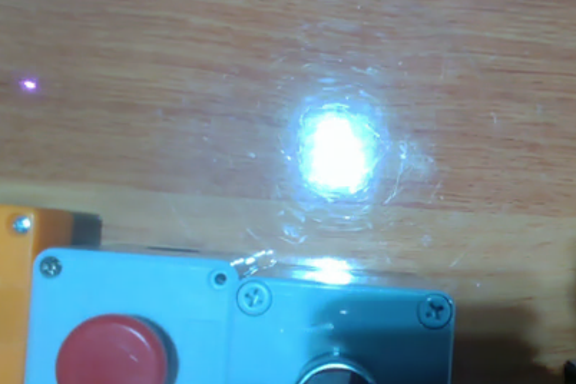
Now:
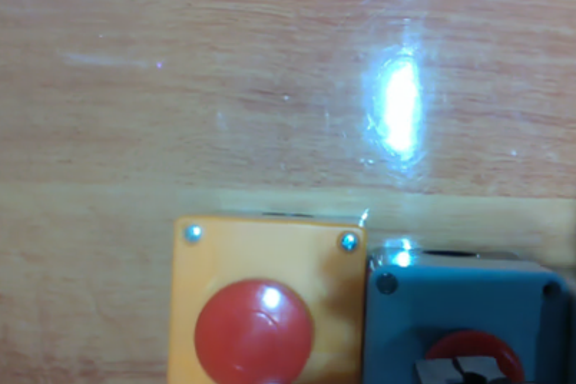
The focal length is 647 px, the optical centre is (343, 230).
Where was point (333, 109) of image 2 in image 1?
[71, 103]
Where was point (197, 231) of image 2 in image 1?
out of view
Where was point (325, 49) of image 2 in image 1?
[65, 43]
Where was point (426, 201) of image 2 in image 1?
[163, 199]
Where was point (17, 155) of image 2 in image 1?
out of view
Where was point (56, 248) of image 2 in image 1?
out of view
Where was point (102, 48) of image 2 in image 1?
out of view
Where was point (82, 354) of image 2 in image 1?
out of view
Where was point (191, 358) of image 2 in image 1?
out of view
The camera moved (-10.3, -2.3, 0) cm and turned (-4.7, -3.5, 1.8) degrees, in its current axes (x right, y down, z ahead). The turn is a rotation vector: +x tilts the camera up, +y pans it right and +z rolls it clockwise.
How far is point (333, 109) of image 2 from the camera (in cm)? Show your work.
Match in image 1: (71, 103)
Lens distortion: small
Without the rotation = (71, 103) rotated by (4.7, 3.5, -1.8) degrees = (107, 59)
Shift in x = 107 - 333 = -226 px
Pixels from centre = 107 - 343 = -236 px
Depth = (focal length * move right - pixels from centre * move ahead) / shift = (647 * (-10.3) - (-236) * 0) / (-226) = (-6664.1 - 0) / (-226) = -6664.1 / (-226) = 29.5 cm
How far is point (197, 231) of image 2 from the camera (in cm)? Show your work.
Match in image 1: out of view, so can't triangulate
Depth ~ 24.1 cm
